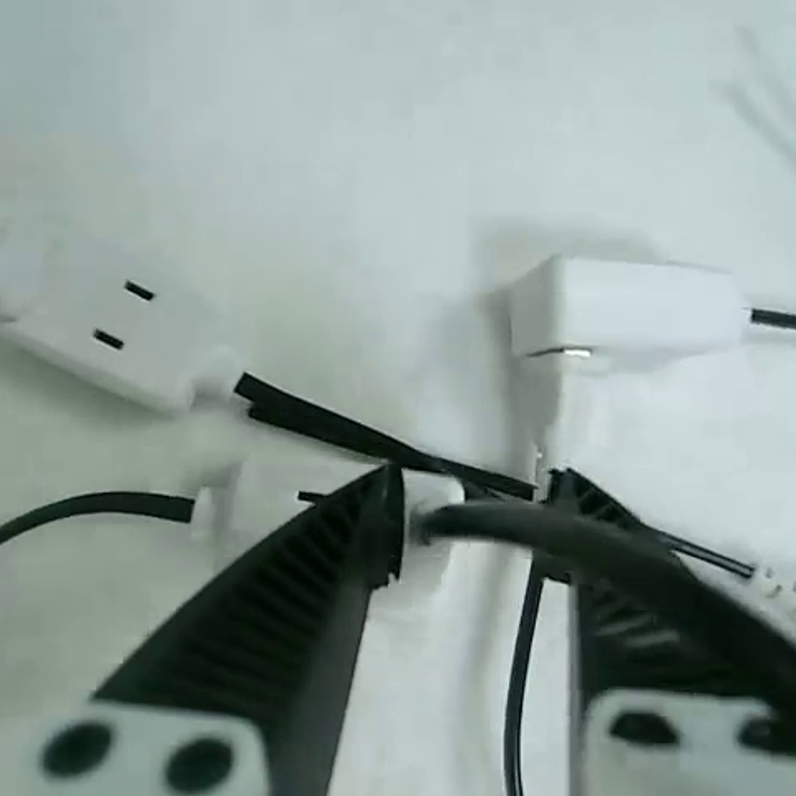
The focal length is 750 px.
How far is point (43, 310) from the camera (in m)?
0.158
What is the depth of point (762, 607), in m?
0.190
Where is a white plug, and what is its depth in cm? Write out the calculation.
Pixel: (70, 297)
Edge pixels: (33, 351), (89, 239)
Apparent size = √((89 − 33)² + (351 − 239)²) = 125 px
Physical size ≈ 2.7 cm
Depth = focal length × physical size / apparent size = 750 × 2.7 / 125 = 16.2 cm
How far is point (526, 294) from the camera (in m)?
0.187
